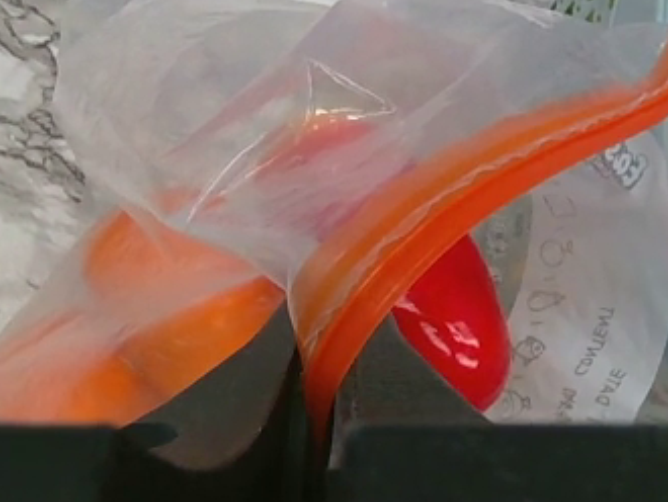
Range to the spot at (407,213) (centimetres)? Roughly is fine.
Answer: 10 centimetres
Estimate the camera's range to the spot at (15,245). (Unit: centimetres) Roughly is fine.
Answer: 34 centimetres
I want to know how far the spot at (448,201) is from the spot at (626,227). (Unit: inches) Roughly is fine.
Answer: 5 inches
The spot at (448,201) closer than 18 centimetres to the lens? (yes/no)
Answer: Yes
